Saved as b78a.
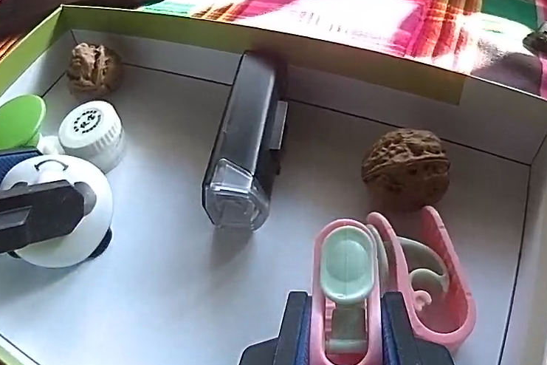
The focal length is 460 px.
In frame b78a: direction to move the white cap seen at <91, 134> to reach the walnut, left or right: right
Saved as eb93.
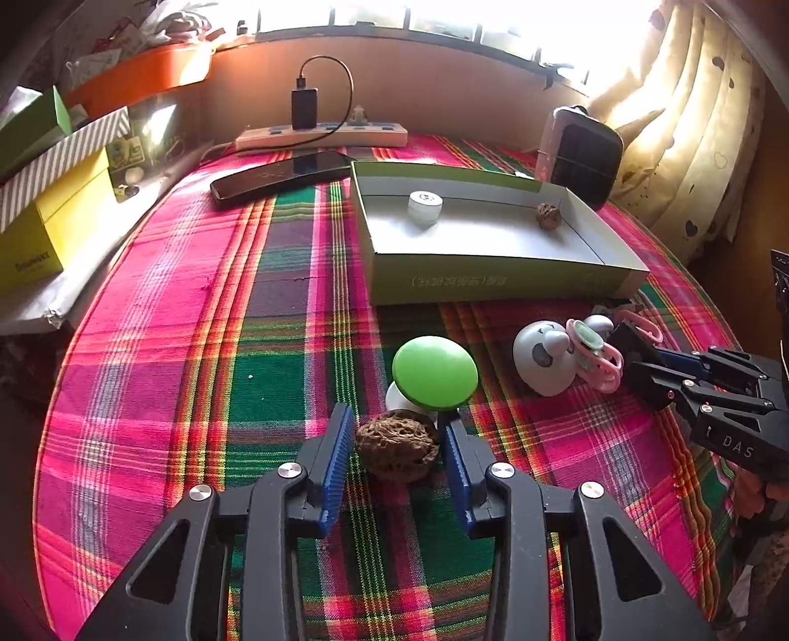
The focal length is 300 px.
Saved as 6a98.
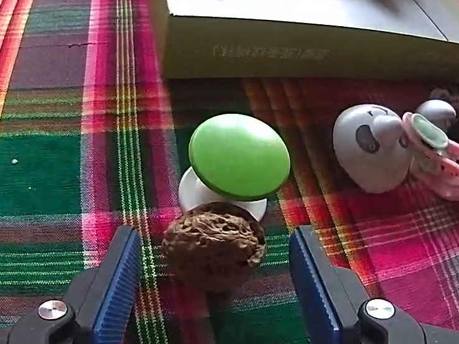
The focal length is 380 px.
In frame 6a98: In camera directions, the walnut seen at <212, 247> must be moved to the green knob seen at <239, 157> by 0.009 metres to the right, 0.024 metres up and 0.016 metres forward.
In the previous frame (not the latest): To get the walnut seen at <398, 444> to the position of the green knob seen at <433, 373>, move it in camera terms 0.013 metres to the right, 0.022 metres up and 0.015 metres forward.
